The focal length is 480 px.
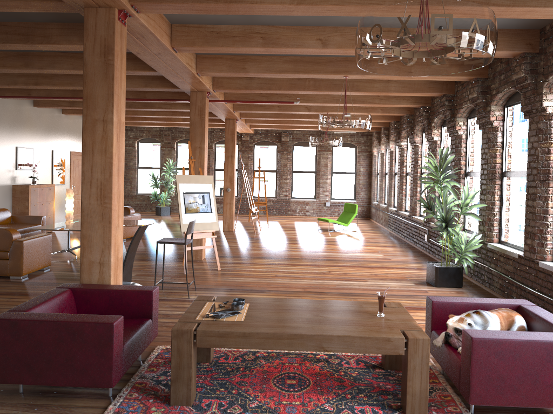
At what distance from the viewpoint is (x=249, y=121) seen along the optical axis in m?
14.5

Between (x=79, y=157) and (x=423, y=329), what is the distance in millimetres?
12207

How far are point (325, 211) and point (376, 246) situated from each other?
22.6 feet

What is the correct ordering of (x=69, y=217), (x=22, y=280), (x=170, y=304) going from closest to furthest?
(x=170, y=304) → (x=22, y=280) → (x=69, y=217)

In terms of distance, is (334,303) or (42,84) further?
(42,84)

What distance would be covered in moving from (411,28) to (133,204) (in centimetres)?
1688

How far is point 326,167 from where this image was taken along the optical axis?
58.5 ft

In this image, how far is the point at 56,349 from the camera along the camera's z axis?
10.6 ft

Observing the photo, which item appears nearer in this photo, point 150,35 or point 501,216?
point 150,35

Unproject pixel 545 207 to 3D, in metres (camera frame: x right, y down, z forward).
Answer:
(3.12, 0.27, 5.55)

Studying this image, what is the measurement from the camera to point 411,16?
249cm

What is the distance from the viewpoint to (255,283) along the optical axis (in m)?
7.05

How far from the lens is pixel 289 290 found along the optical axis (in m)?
6.65

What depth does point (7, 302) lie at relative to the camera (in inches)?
226

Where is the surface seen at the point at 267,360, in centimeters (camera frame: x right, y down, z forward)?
(-8, 151, 410)

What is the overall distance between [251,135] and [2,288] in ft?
40.1

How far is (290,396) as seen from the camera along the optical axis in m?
3.46

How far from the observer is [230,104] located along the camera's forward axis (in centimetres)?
1118

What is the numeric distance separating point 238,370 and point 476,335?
185 centimetres

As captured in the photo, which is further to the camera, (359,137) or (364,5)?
(359,137)

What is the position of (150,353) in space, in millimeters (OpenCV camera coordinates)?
(-1103, 1488, 4204)

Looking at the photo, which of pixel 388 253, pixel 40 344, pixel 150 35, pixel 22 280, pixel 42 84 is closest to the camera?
pixel 40 344

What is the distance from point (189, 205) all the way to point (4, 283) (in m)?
2.84
